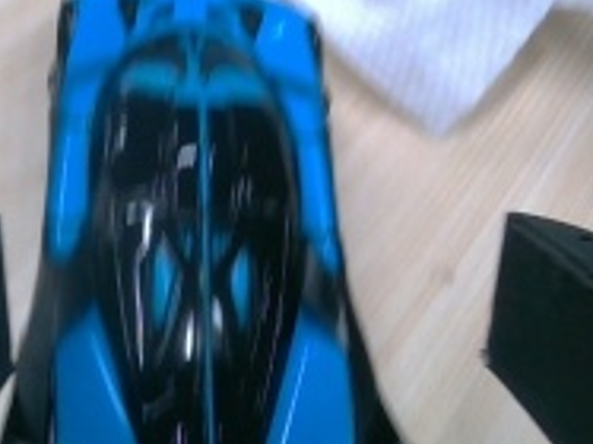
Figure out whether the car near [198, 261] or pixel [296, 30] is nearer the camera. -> The car near [198, 261].
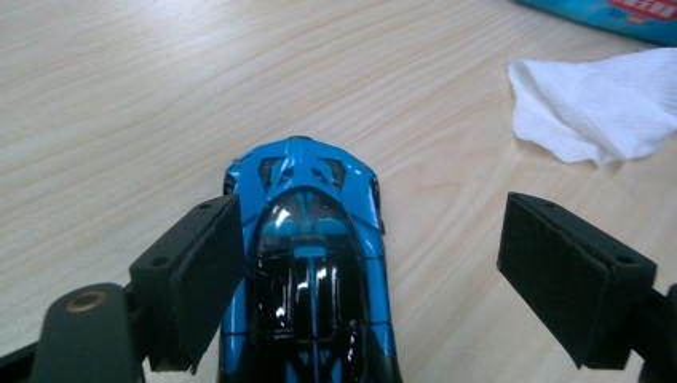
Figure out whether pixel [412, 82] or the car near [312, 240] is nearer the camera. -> The car near [312, 240].
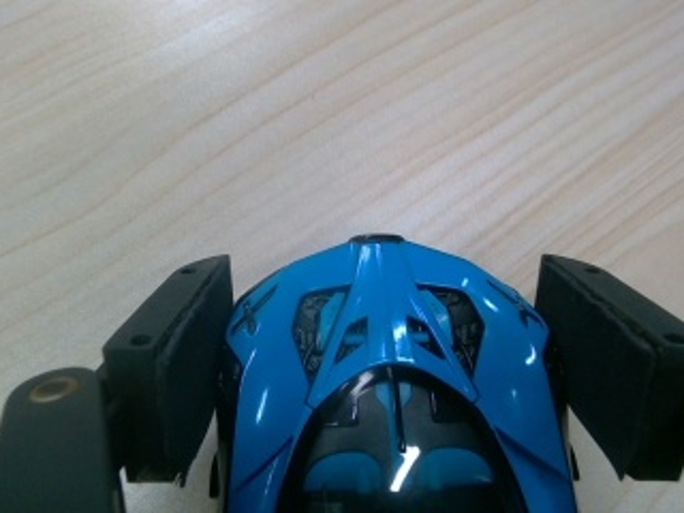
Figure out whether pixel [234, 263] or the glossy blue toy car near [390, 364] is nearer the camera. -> The glossy blue toy car near [390, 364].
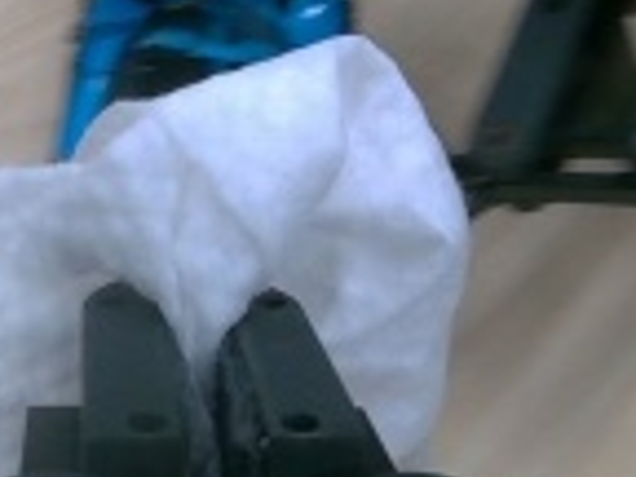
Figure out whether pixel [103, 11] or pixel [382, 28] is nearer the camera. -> Pixel [103, 11].
